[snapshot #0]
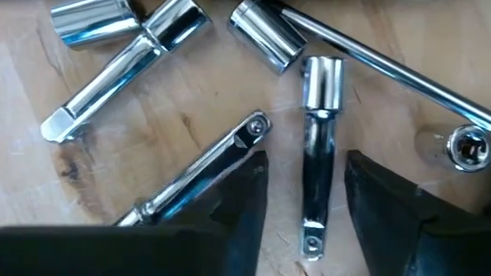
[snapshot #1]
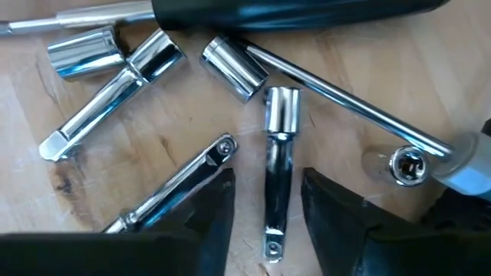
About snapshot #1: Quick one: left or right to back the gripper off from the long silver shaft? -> Left
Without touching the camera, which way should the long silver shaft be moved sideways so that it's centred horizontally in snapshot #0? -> Left
